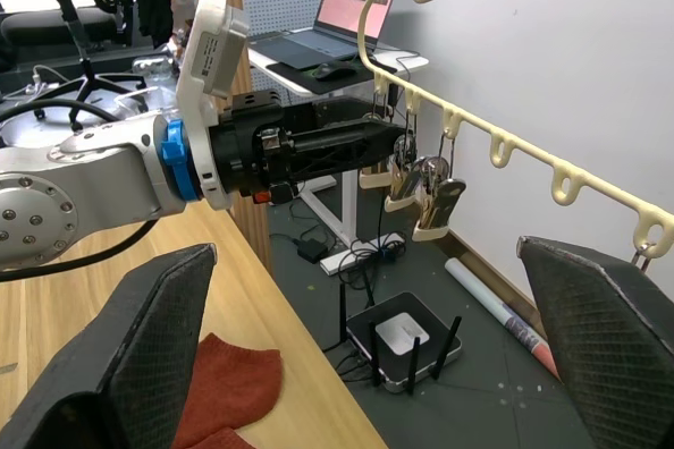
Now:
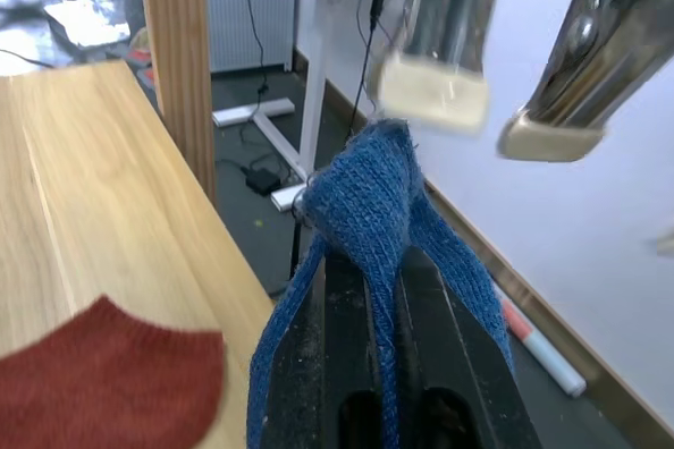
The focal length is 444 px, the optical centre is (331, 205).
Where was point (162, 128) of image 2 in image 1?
[234, 226]
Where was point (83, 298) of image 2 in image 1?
[200, 336]
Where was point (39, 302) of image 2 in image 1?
hidden
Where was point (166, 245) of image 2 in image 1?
[243, 303]
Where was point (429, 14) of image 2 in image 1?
moved
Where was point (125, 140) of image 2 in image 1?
[211, 236]
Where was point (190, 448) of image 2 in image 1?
[265, 412]
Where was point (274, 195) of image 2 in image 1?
[322, 262]
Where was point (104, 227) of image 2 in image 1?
hidden
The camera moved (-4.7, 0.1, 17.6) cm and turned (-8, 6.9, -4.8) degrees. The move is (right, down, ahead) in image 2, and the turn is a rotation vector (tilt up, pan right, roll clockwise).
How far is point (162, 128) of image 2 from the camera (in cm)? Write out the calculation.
In image 1: (234, 226)
Lens distortion: small
Corrected for the turn = (234, 226) rotated by (8, -6.9, 4.8) degrees = (177, 153)
Disparity in y = 153 - 128 = 25 px
Pixels from centre = 153 - 205 = -52 px
Depth = (focal length * move down - pixels from centre * move ahead) / disparity = (444 * 0.1 - (-52) * 17.6) / 25 = (44.4 - (-915.2)) / 25 = 959.6 / 25 = 38.4 cm
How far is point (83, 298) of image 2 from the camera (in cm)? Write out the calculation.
In image 1: (200, 336)
Lens distortion: small
Corrected for the turn = (200, 336) rotated by (8, -6.9, 4.8) degrees = (136, 261)
Disparity in x = 136 - 83 = 53 px
Pixels from centre = 136 - 331 = -195 px
Depth = (focal length * move right - pixels from centre * move ahead) / disparity = (444 * (-4.7) - (-195) * 17.6) / 53 = (-2086.8 - (-3432)) / 53 = 1345.2 / 53 = 25.4 cm
